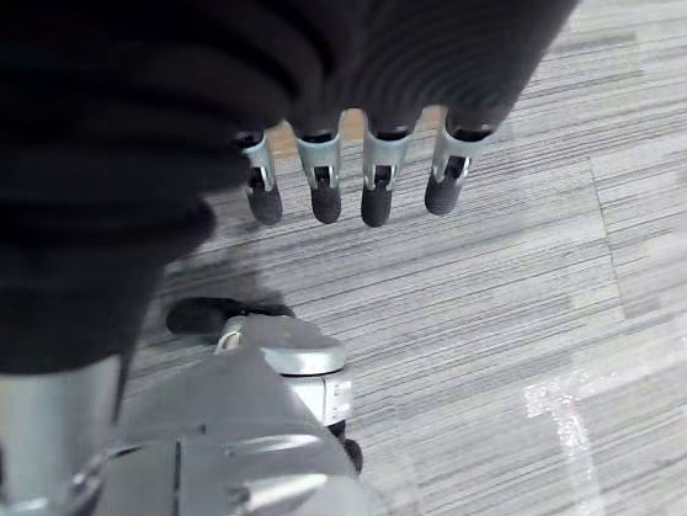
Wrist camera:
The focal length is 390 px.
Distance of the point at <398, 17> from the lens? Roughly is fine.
68 mm from the camera.

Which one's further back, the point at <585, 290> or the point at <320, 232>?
the point at <585, 290>

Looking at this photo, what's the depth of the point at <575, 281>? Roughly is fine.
I'd estimate 665 mm.

